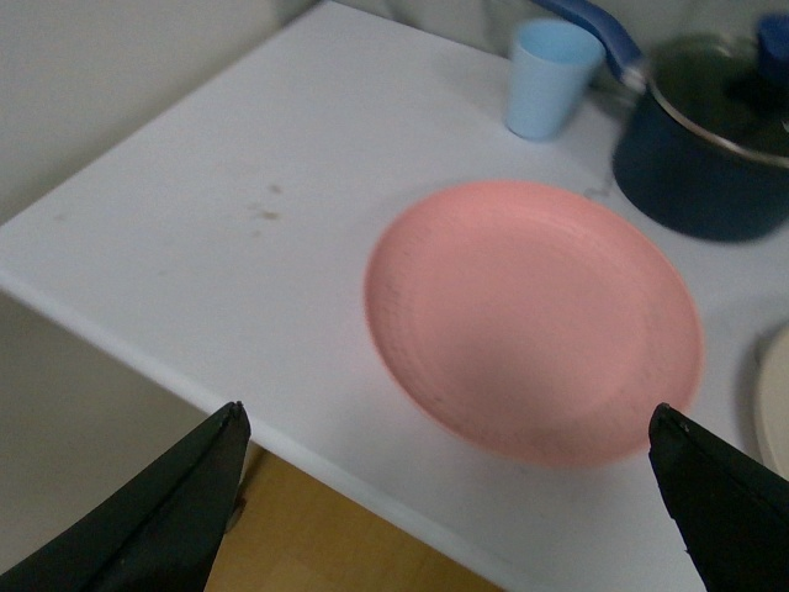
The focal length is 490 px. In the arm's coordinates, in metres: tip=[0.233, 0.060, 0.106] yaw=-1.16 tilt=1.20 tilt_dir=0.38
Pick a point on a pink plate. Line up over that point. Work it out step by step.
Pink plate: at (533, 318)
Spot straight below the gripper: (375, 583)
Error right in the image: about 0.110 m
Error up in the image: about 0.173 m
Image right, in the arm's axes = (cos(yaw), sin(yaw)) = (cos(-1.16), sin(-1.16)) = (0.399, -0.917)
Image up, in the arm's axes = (-sin(yaw), cos(yaw)) = (0.917, 0.399)
Move = error right * image right + error up * image up = 0.110 * (0.399, -0.917) + 0.173 * (0.917, 0.399) = (0.203, -0.032) m
New position = tip + move = (0.233, 0.060) + (0.203, -0.032) = (0.436, 0.028) m
Distance to move = sqrt(0.203^2 + (-0.032)^2) = 0.206 m
Lined up before the move (within 0.02 m)? 0.206 >= 0.02, so no
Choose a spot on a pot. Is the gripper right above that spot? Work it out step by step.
Pot: at (709, 148)
Spot straight below the gripper: (375, 583)
Error right in the image: about 0.232 m
Error up in the image: about 0.270 m
Image right, in the arm's axes = (cos(yaw), sin(yaw)) = (cos(-1.16), sin(-1.16)) = (0.399, -0.917)
Image up, in the arm's axes = (-sin(yaw), cos(yaw)) = (0.917, 0.399)
Move = error right * image right + error up * image up = 0.232 * (0.399, -0.917) + 0.270 * (0.917, 0.399) = (0.340, -0.105) m
New position = tip + move = (0.233, 0.060) + (0.340, -0.105) = (0.573, -0.045) m
Distance to move = sqrt(0.340^2 + (-0.105)^2) = 0.356 m
Lined up (within 0.02 m)? 0.356 >= 0.02, so no
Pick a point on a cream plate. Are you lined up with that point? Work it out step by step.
Cream plate: at (777, 395)
Spot straight below the gripper: (375, 583)
Error right in the image: about 0.270 m
Error up in the image: about 0.115 m
Image right, in the arm's axes = (cos(yaw), sin(yaw)) = (cos(-1.16), sin(-1.16)) = (0.399, -0.917)
Image up, in the arm's axes = (-sin(yaw), cos(yaw)) = (0.917, 0.399)
Move = error right * image right + error up * image up = 0.270 * (0.399, -0.917) + 0.115 * (0.917, 0.399) = (0.213, -0.202) m
New position = tip + move = (0.233, 0.060) + (0.213, -0.202) = (0.446, -0.142) m
Distance to move = sqrt(0.213^2 + (-0.202)^2) = 0.294 m
Lined up (within 0.02 m)? 0.294 >= 0.02, so no
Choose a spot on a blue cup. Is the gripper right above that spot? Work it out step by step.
Blue cup: at (551, 77)
Spot straight below the gripper: (375, 583)
Error right in the image: about 0.135 m
Error up in the image: about 0.373 m
Image right, in the arm's axes = (cos(yaw), sin(yaw)) = (cos(-1.16), sin(-1.16)) = (0.399, -0.917)
Image up, in the arm's axes = (-sin(yaw), cos(yaw)) = (0.917, 0.399)
Move = error right * image right + error up * image up = 0.135 * (0.399, -0.917) + 0.373 * (0.917, 0.399) = (0.396, 0.025) m
New position = tip + move = (0.233, 0.060) + (0.396, 0.025) = (0.629, 0.085) m
Distance to move = sqrt(0.396^2 + 0.025^2) = 0.397 m
Lined up (within 0.02 m)? 0.397 >= 0.02, so no
